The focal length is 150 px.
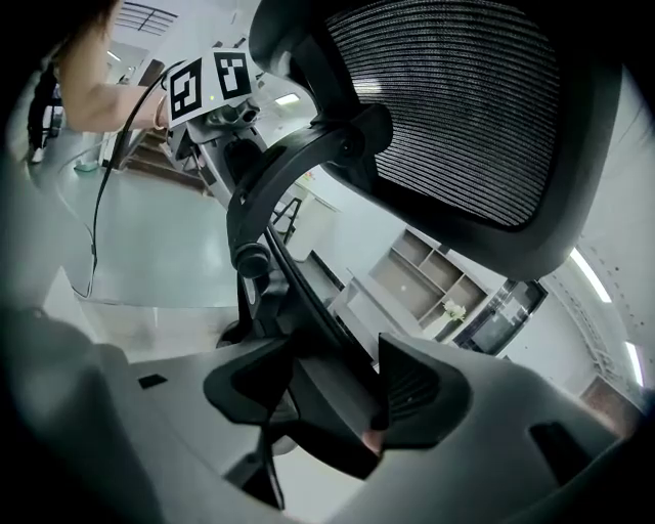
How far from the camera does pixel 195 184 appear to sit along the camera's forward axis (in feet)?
5.234

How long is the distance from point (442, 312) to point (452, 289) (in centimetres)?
20.8

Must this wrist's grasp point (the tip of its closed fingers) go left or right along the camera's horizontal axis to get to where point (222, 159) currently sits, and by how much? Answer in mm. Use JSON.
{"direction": "left", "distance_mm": 127}

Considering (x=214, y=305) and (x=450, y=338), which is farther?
(x=450, y=338)

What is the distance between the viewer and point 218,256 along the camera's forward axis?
1.150 metres

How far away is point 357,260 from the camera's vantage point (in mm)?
1662

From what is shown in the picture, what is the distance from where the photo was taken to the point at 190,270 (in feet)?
2.880

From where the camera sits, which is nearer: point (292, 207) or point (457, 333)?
point (457, 333)

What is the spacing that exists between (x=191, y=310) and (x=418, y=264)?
1.661 metres

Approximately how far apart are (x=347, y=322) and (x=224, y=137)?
1.570m

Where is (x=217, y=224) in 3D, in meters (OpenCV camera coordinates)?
(-1.232, -0.391, 1.452)

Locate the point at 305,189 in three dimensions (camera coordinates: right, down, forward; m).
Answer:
(-0.335, -0.947, 1.958)

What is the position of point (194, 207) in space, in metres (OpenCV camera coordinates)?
(-1.594, -0.626, 1.429)

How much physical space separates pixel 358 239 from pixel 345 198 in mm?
588

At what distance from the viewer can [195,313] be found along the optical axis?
25.64 inches

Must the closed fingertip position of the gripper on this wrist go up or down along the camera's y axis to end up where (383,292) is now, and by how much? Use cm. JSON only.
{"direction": "down", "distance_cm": 22.8}

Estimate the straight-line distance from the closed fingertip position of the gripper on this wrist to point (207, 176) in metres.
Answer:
0.220

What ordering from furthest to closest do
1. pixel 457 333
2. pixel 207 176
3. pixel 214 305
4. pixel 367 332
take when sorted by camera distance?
1. pixel 367 332
2. pixel 457 333
3. pixel 214 305
4. pixel 207 176

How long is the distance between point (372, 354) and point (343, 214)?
1.534 m

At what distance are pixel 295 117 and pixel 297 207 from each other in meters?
3.660

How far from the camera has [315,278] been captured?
178.3 cm

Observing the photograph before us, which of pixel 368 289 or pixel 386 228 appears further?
pixel 386 228

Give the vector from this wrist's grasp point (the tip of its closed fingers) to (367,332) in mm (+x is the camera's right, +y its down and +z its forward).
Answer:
(362, 628, 1269)

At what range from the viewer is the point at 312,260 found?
2.054m

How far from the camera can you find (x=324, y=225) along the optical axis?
68.28 inches

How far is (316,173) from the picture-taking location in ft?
6.331

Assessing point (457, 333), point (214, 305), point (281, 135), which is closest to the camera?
point (214, 305)
